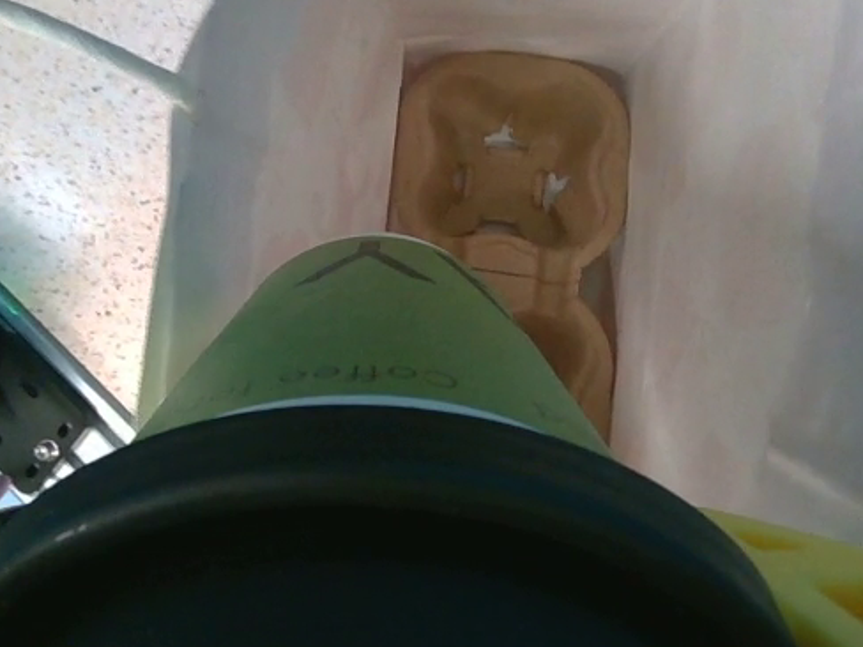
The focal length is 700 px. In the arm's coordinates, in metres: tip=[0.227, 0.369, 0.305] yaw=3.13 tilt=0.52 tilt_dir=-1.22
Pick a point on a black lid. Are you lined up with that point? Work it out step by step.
Black lid: pixel (326, 552)
Where the gripper would land: (462, 361)
Gap right in the image ≈ 0.006 m (as if seen from straight overhead; perspective puts the point's pixel left of the landing spot)
Gap up in the image ≈ 0.013 m (as if seen from straight overhead; perspective puts the point's pixel below the landing spot)
Image right, in the arm's axes = (cos(yaw), sin(yaw)) = (cos(3.13), sin(3.13)) = (-1.000, 0.012)
Image up, in the arm's axes = (-sin(yaw), cos(yaw)) = (-0.012, -1.000)
Move = gap right * image right + gap up * image up = 0.006 * (-1.000, 0.012) + 0.013 * (-0.012, -1.000) = (-0.006, -0.013) m
Goal = tip + move = (0.227, 0.369) + (-0.006, -0.013) = (0.221, 0.356) m
Distance to move = sqrt((-0.006)^2 + (-0.013)^2) = 0.014 m
Lined up (within 0.02 m)? 0.014 < 0.02, so yes
